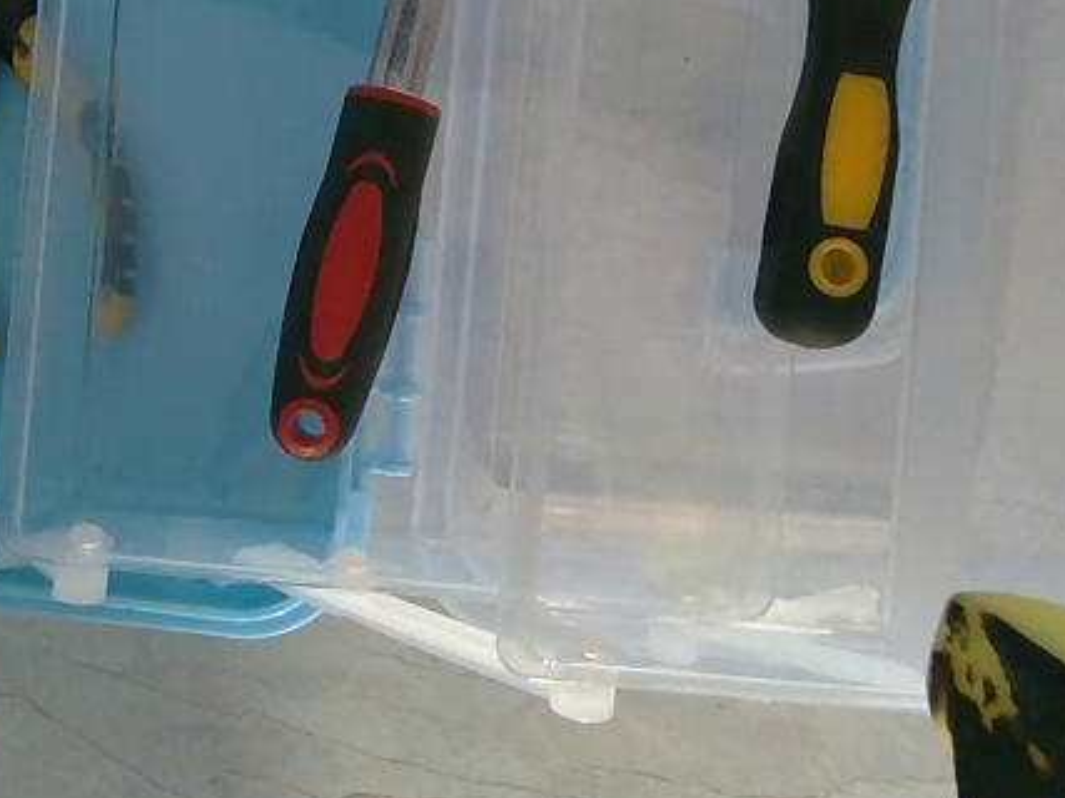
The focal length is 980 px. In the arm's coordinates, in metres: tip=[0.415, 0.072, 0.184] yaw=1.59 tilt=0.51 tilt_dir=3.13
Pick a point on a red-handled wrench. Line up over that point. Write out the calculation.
Red-handled wrench: at (367, 178)
Where the gripper would land: (430, 445)
Offset right in the image ≈ -0.012 m
Offset up in the image ≈ 0.056 m
Image right, in the arm's axes = (cos(yaw), sin(yaw)) = (cos(1.59), sin(1.59)) = (-0.019, 1.000)
Image up, in the arm's axes = (-sin(yaw), cos(yaw)) = (-1.000, -0.019)
Move = offset right × image right + offset up × image up = -0.012 × (-0.019, 1.000) + 0.056 × (-1.000, -0.019) = (-0.056, -0.013) m
New position = tip + move = (0.415, 0.072) + (-0.056, -0.013) = (0.359, 0.059) m
Length of the move = √((-0.056)² + (-0.013)²) = 0.057 m
Lined up before the move (within 0.02 m)? 0.057 ≥ 0.02, so no
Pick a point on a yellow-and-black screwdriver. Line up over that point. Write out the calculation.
Yellow-and-black screwdriver: at (836, 178)
Where the gripper would land: (430, 445)
Offset right in the image ≈ 0.058 m
Offset up in the image ≈ 0.051 m
Image right, in the arm's axes = (cos(yaw), sin(yaw)) = (cos(1.59), sin(1.59)) = (-0.019, 1.000)
Image up, in the arm's axes = (-sin(yaw), cos(yaw)) = (-1.000, -0.019)
Move = offset right × image right + offset up × image up = 0.058 × (-0.019, 1.000) + 0.051 × (-1.000, -0.019) = (-0.052, 0.057) m
New position = tip + move = (0.415, 0.072) + (-0.052, 0.057) = (0.363, 0.129) m
Length of the move = √((-0.052)² + 0.057²) = 0.077 m
Lined up before the move (within 0.02 m)? 0.077 ≥ 0.02, so no
